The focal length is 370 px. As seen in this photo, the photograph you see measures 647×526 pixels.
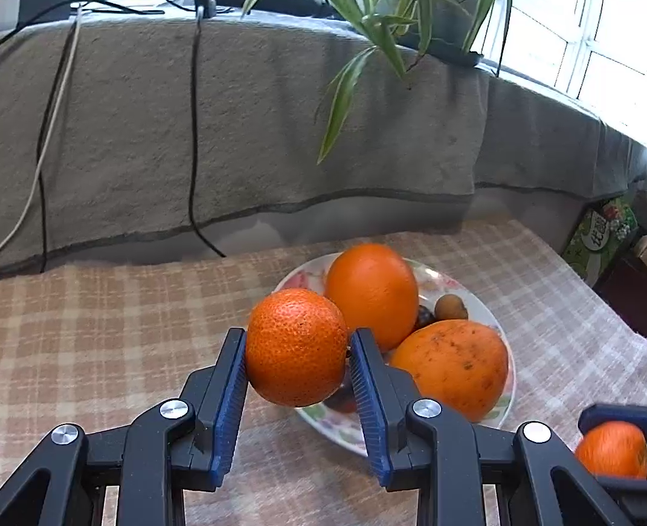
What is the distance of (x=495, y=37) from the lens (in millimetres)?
1166

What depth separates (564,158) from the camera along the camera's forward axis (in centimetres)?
50.4

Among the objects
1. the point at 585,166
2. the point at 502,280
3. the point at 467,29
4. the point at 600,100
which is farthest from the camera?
the point at 600,100

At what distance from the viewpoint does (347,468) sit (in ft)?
0.63

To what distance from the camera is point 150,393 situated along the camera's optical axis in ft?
0.66

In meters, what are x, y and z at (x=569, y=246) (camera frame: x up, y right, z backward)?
(0.030, 0.591, -0.747)

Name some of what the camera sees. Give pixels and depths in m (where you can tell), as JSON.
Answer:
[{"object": "small orange tangerine", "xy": [297, 346], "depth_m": 0.102}, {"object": "grey towel-covered ledge", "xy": [127, 132], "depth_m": 0.234}, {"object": "flowered plate", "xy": [499, 325]}]

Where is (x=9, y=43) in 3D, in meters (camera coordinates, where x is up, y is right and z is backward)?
(0.144, -0.207, -0.146)

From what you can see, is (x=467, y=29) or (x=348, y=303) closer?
(x=348, y=303)

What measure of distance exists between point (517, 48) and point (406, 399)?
1778mm

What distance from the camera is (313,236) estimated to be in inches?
15.34

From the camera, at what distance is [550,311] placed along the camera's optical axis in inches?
13.67

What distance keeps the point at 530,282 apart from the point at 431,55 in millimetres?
269

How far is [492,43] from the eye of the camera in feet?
3.90

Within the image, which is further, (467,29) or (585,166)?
(585,166)

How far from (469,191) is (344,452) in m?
0.29

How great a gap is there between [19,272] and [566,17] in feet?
7.20

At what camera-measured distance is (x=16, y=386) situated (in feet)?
0.55
